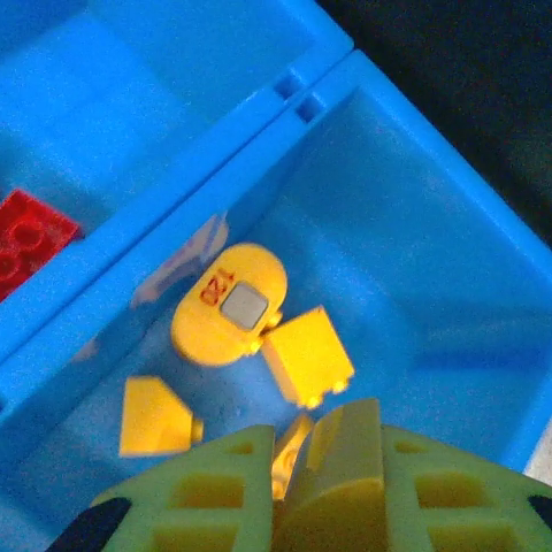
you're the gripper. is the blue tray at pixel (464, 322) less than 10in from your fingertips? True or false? true
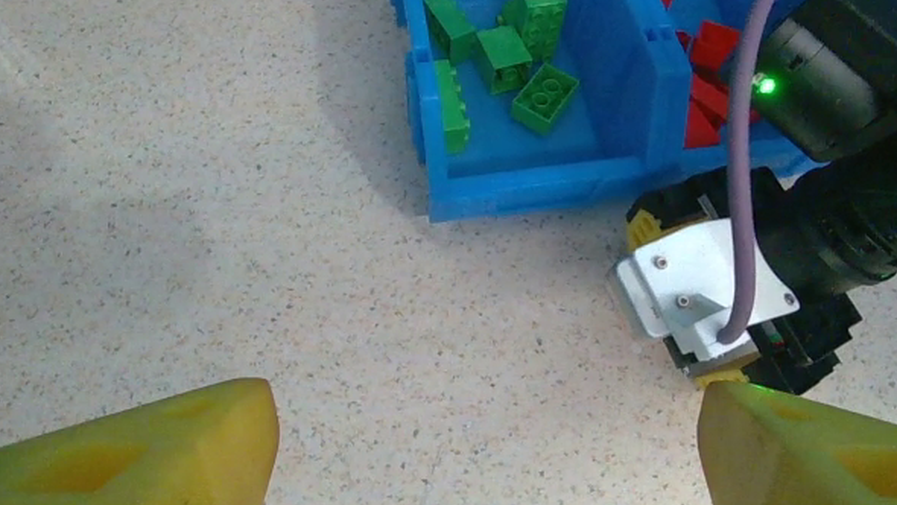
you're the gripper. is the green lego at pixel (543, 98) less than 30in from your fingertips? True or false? true
